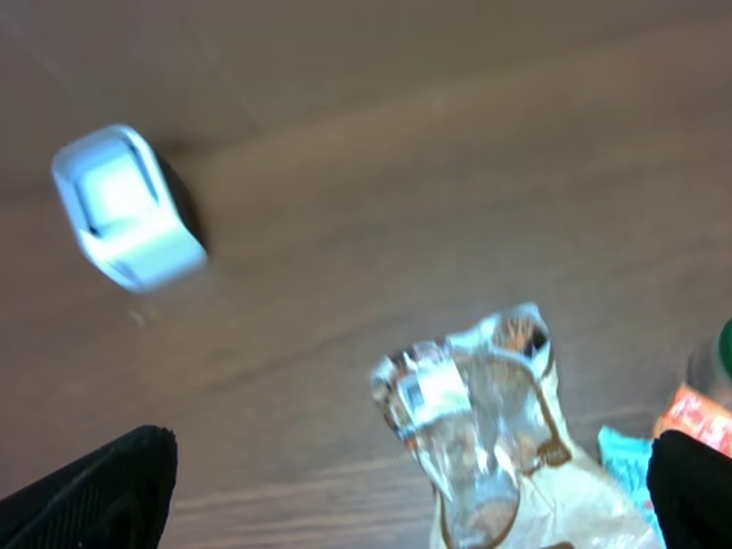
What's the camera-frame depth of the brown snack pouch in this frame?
363 millimetres
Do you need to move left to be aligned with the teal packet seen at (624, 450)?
no
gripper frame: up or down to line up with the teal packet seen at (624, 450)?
down
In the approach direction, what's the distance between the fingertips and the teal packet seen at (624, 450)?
178 millimetres
